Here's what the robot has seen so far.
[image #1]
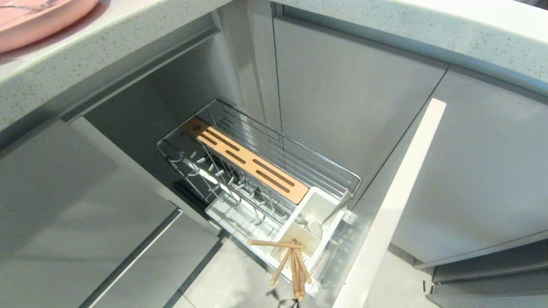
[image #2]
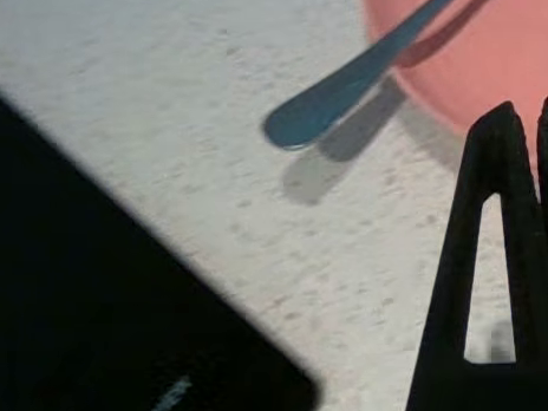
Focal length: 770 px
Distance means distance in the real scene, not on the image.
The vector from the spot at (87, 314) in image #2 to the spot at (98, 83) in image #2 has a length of 11 cm.
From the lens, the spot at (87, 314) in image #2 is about 30 cm away.
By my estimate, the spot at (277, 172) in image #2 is 30 cm from the camera.
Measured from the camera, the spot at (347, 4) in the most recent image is 32 cm away.
